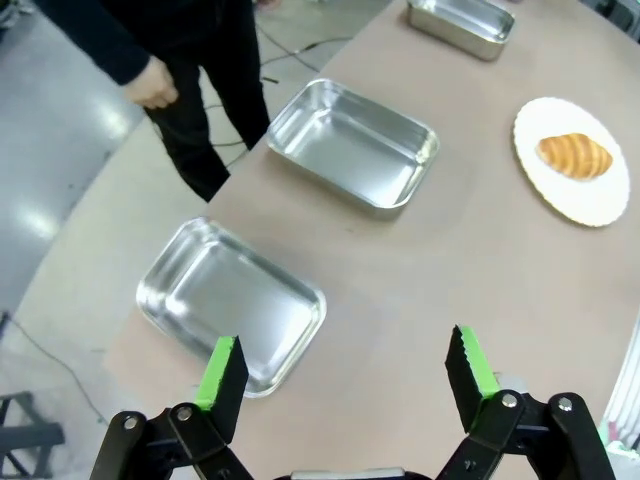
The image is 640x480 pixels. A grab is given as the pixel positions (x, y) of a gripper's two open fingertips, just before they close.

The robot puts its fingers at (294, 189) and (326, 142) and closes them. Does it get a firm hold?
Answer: Yes

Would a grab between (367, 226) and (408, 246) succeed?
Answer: No

